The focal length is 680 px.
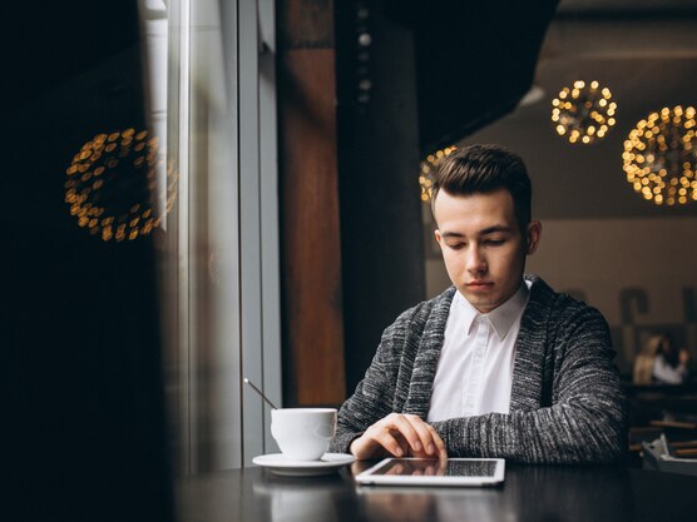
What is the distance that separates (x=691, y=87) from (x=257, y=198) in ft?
20.3

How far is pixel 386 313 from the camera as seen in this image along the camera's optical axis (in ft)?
14.3

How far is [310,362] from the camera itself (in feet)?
10.9

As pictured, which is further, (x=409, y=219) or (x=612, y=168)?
(x=612, y=168)

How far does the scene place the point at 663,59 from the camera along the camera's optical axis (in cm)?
680

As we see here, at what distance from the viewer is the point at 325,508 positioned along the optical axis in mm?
770

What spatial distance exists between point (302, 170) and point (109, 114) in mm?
2990

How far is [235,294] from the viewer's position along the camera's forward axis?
1.72 meters

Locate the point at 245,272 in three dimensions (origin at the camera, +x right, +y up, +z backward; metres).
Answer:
(-0.46, -0.05, -2.98)

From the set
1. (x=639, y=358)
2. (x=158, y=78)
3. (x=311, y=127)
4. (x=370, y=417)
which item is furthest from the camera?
(x=639, y=358)

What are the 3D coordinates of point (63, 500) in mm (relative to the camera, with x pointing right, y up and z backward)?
(-139, -117, -325)

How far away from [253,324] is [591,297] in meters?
5.64

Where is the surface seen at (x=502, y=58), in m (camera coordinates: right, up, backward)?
(1.19, 1.58, -5.28)

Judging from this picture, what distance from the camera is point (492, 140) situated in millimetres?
7760

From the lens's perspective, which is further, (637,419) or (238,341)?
(637,419)

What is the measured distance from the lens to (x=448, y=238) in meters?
1.45

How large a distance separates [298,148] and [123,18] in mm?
3027

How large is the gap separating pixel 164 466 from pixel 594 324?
4.08ft

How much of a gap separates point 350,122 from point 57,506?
4.04 meters

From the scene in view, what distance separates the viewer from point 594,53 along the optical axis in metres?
6.59

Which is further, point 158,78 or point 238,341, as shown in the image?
point 238,341

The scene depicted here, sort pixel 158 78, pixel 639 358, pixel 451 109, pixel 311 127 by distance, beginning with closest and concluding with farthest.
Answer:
pixel 158 78 → pixel 311 127 → pixel 451 109 → pixel 639 358

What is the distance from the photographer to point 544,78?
7.13m
